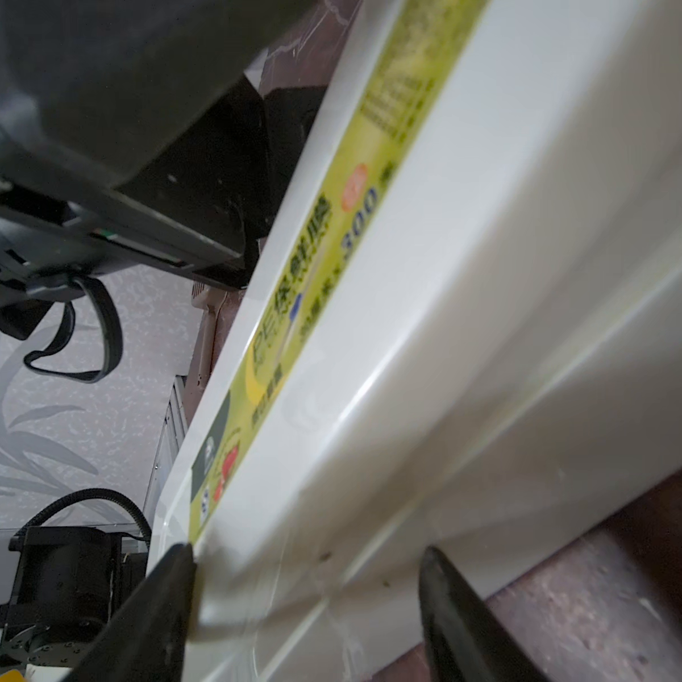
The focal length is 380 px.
The TCP must translate sideways to align with the yellow-green label, by 1.8 centimeters right.
The TCP, moving up or down in the tool frame to center on the yellow-green label, needs to go 10.1 centimeters up.
